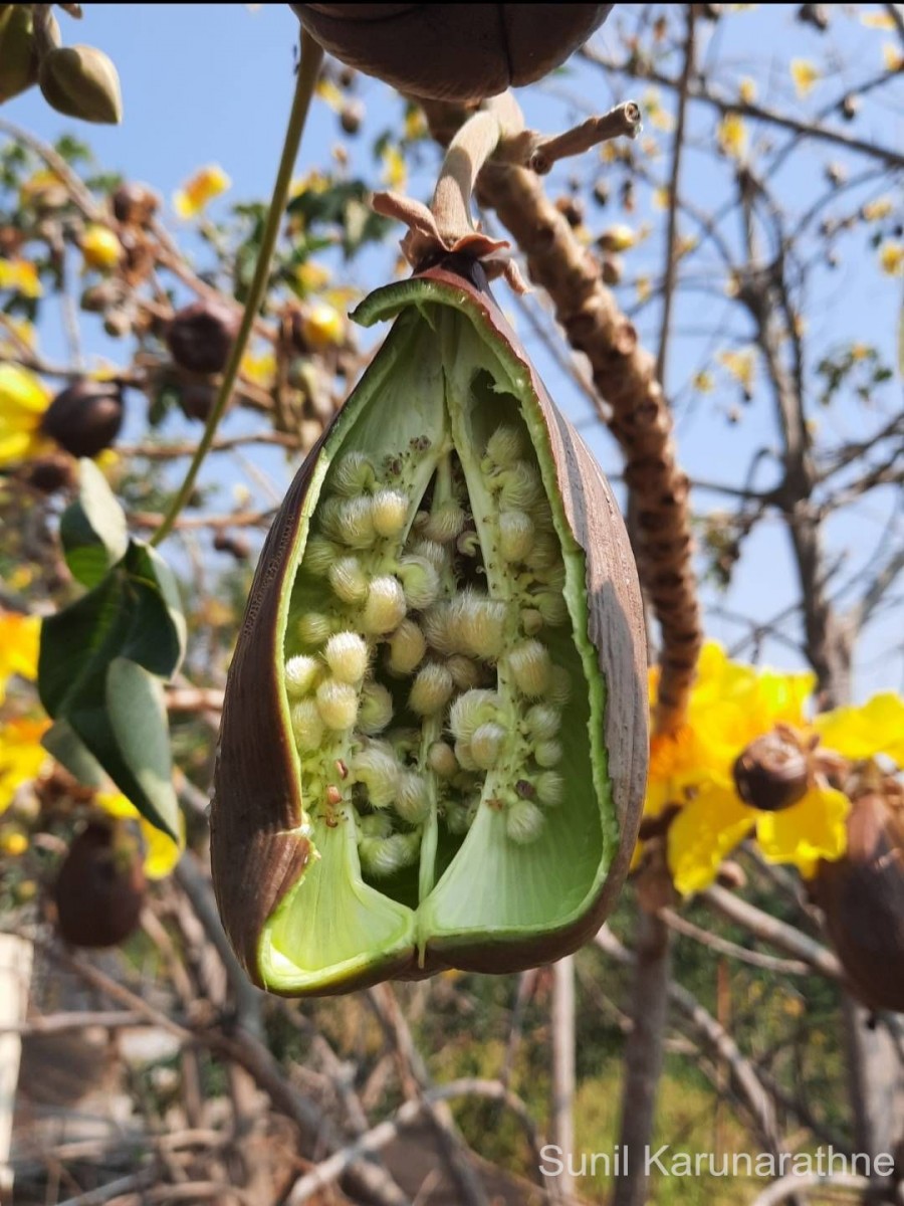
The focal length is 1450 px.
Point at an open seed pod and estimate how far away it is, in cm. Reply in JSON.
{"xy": [434, 674], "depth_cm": 18.4}
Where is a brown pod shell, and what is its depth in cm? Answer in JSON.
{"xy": [603, 643], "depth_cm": 16.4}
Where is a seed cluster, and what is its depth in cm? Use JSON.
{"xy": [429, 650], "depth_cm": 18.6}
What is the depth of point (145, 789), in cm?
21.1
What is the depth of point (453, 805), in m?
0.18
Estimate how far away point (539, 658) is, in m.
0.18
